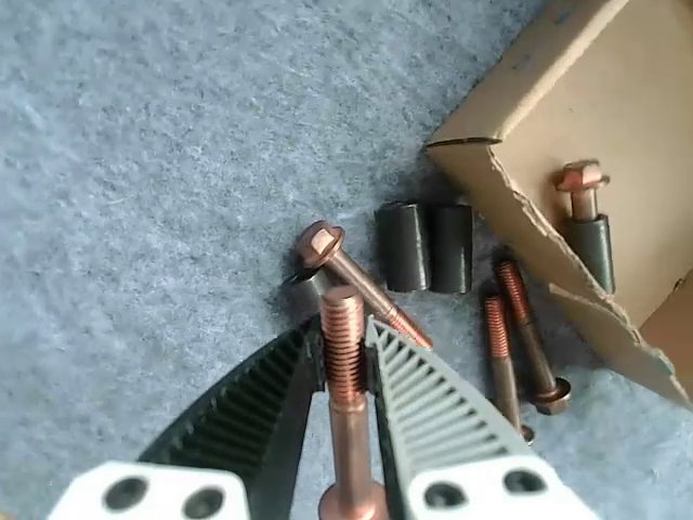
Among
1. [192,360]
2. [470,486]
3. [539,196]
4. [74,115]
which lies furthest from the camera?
[539,196]

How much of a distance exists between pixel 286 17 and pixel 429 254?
0.338ft

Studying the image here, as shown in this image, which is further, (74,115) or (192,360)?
(192,360)

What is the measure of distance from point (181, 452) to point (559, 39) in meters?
0.17

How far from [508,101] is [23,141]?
0.519 feet

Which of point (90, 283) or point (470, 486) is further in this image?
point (90, 283)

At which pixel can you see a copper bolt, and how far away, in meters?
[349,416], 0.127 meters

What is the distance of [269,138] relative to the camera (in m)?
0.18

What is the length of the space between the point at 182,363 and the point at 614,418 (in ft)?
0.70

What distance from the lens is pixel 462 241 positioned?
196 mm

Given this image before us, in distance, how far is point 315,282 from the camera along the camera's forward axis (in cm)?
17.8

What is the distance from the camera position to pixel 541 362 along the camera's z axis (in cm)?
22.0

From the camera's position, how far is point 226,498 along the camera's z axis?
0.07 m

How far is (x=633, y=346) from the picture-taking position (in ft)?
0.64

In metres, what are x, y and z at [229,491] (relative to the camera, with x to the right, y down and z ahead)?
(-0.017, 0.034, 0.073)

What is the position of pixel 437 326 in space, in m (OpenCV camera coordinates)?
(0.040, 0.029, 0.214)

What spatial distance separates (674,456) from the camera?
27.0 cm

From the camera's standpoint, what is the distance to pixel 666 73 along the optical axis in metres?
0.23
